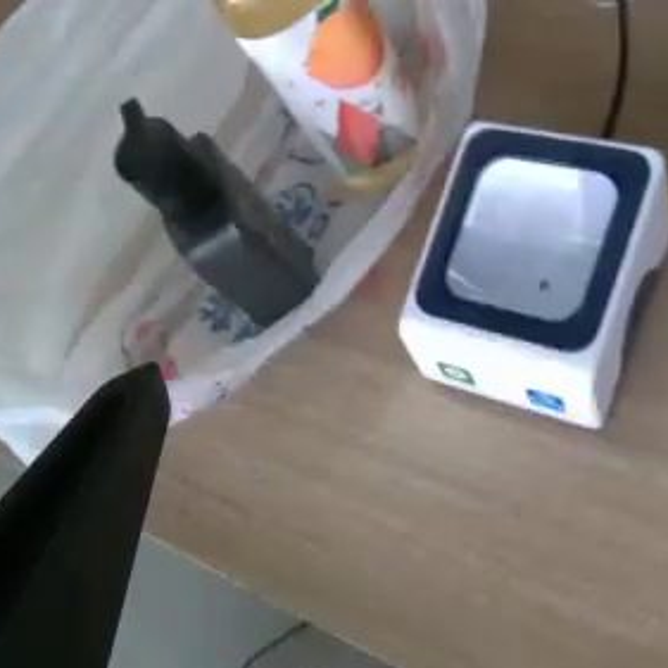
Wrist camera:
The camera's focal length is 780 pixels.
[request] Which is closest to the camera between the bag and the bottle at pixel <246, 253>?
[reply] The bottle
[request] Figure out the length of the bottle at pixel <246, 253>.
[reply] 11.9 cm
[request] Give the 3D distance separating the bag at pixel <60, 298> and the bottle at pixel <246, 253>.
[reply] 16.5 cm
